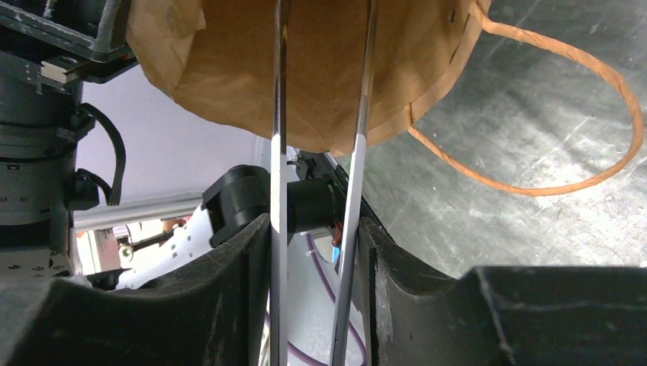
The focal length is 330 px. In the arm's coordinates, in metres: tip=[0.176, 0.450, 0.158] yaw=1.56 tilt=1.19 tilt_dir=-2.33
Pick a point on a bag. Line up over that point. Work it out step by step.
Bag: at (201, 42)
Going straight down, the gripper lands at: (509, 192)
Error right in the picture ≈ -0.107 m
Error up in the picture ≈ 0.095 m
Picture right, in the arm's axes = (cos(yaw), sin(yaw)) = (cos(1.56), sin(1.56)) = (0.011, 1.000)
Picture up, in the arm's axes = (-sin(yaw), cos(yaw)) = (-1.000, 0.011)
Move = error right × picture right + error up × picture up = -0.107 × (0.011, 1.000) + 0.095 × (-1.000, 0.011) = (-0.096, -0.106) m
Target = tip + move = (0.176, 0.450) + (-0.096, -0.106) = (0.080, 0.344) m
Distance to move = √((-0.096)² + (-0.106)²) = 0.143 m
Already lined up (within 0.02 m)? 0.143 ≥ 0.02, so no
